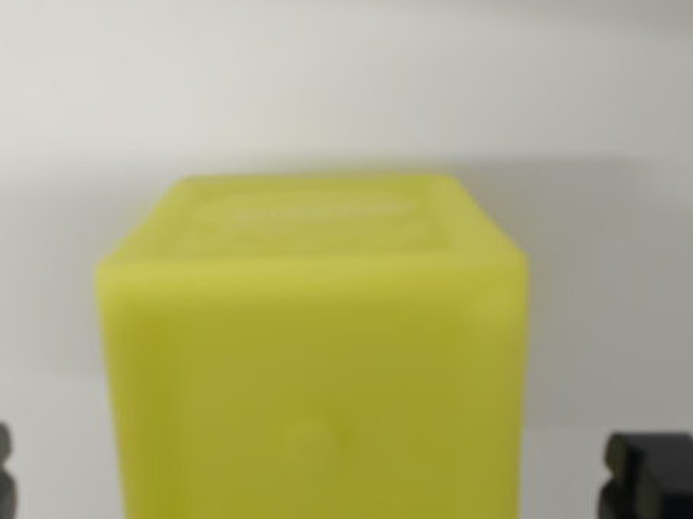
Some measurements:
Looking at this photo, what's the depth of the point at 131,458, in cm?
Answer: 10.4
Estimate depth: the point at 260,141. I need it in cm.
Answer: 14.3
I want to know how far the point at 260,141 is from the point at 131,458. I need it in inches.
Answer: 2.6
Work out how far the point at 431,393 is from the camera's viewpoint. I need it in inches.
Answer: 4.1
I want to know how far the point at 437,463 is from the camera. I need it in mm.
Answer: 108
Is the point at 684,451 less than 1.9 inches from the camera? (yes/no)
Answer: No.
